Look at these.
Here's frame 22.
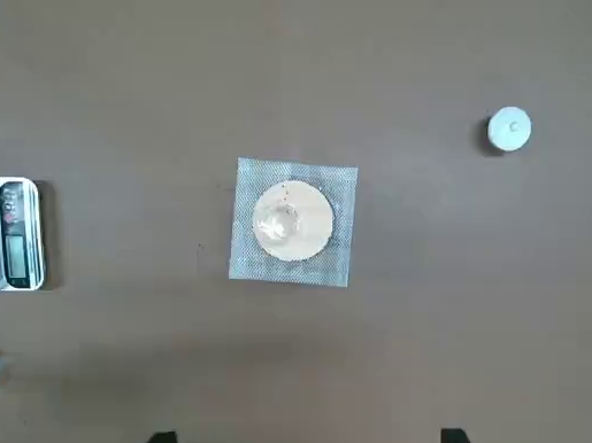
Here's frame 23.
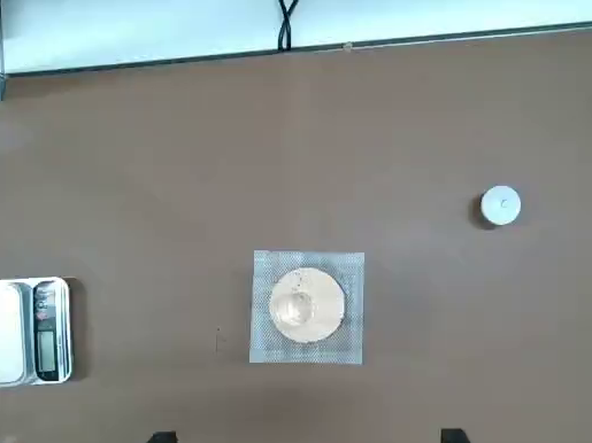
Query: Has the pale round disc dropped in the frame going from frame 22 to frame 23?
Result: yes
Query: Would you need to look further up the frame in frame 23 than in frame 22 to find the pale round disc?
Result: no
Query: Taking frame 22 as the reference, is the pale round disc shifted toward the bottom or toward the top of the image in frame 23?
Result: toward the bottom
